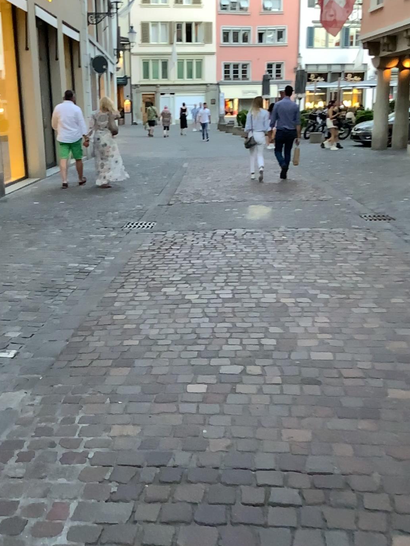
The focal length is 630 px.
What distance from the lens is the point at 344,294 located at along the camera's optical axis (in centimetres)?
449

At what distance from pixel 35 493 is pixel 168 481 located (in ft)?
1.54

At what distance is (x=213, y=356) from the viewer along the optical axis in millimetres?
3427

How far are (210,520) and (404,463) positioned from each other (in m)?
0.79

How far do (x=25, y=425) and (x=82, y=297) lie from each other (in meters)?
1.88

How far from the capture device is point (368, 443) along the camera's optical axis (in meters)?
2.53

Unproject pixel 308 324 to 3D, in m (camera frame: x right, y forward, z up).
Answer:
(0.63, 3.90, -0.31)

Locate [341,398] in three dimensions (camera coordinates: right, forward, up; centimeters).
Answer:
(62, 291, -57)

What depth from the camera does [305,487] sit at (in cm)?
223

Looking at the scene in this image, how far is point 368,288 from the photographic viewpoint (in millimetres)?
4627

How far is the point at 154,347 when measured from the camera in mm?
3580

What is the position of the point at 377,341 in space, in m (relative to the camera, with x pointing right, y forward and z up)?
(0.96, 3.61, -0.39)

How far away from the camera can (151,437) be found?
259 cm

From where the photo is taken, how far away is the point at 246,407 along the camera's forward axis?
2834mm

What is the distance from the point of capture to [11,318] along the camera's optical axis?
13.4 feet
